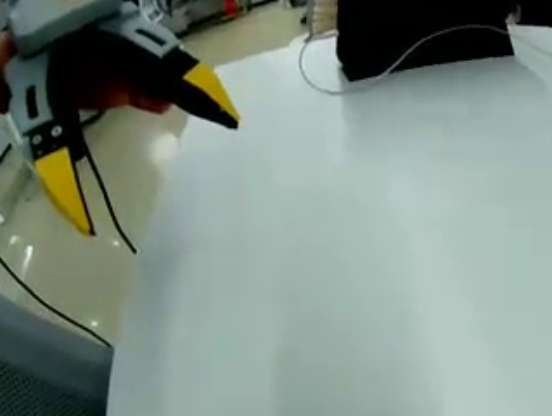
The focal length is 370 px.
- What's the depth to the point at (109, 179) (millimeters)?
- 2167 mm.
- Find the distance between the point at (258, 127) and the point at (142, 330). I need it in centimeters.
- They're about 23.6 cm apart.
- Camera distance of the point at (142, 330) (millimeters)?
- It's 257 mm away.
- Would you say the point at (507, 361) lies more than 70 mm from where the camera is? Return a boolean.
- True
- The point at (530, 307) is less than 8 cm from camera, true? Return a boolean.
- False
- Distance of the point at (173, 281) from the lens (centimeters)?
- The camera is 27.9 cm from the point at (173, 281).
